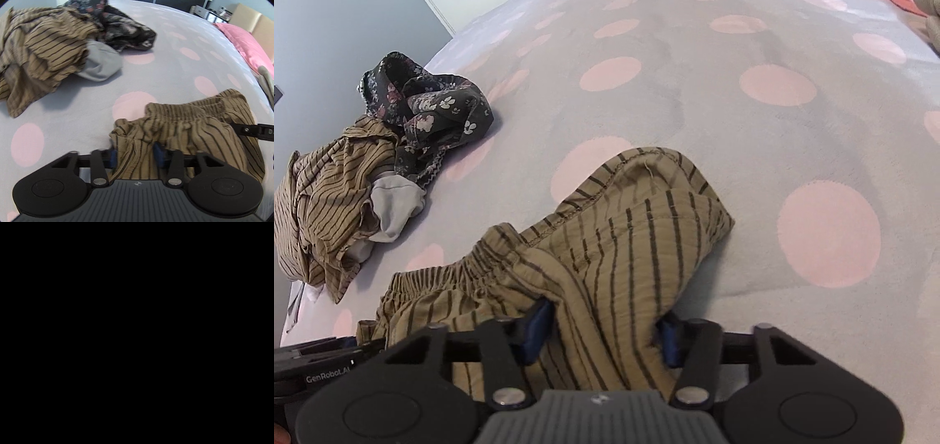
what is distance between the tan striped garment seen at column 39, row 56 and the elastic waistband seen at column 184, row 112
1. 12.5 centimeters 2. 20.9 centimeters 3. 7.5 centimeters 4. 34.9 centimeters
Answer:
2
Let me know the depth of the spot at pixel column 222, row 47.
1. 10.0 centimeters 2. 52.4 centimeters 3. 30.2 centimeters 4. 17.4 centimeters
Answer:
2
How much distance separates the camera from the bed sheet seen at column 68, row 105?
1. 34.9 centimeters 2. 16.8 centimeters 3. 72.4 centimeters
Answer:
2
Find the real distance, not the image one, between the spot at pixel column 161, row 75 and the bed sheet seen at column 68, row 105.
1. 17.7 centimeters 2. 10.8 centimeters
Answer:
1
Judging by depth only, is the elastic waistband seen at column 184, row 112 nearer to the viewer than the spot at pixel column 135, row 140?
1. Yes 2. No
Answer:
2
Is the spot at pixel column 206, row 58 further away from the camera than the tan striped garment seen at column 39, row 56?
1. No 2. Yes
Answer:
2
